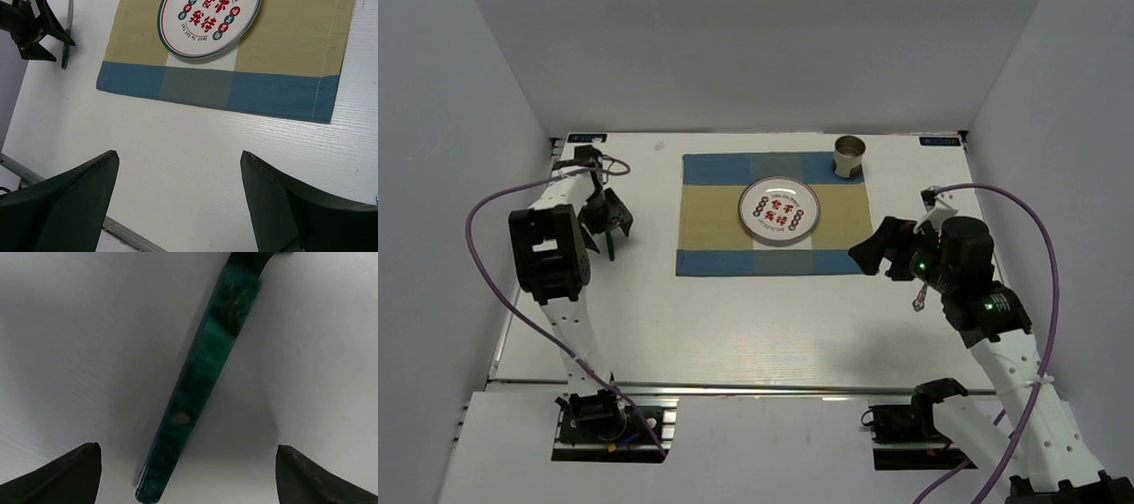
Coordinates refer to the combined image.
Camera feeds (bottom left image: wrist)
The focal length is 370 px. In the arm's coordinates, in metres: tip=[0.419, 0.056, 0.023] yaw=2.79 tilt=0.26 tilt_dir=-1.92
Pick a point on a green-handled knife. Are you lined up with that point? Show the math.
Green-handled knife: at (197, 370)
Going straight down, the gripper lands at: (186, 447)
Gap right in the image ≈ 0.005 m
Gap up in the image ≈ 0.036 m
Image right, in the arm's axes = (cos(yaw), sin(yaw)) = (cos(2.79), sin(2.79)) = (-0.939, 0.344)
Image up, in the arm's axes = (-sin(yaw), cos(yaw)) = (-0.344, -0.939)
Move = gap right × image right + gap up × image up = 0.005 × (-0.939, 0.344) + 0.036 × (-0.344, -0.939) = (-0.017, -0.032) m
Target = tip + move = (0.419, 0.056) + (-0.017, -0.032) = (0.402, 0.024) m
Length of the move = √((-0.017)² + (-0.032)²) = 0.036 m
Lined up (within 0.02 m)? 0.036 ≥ 0.02, so no
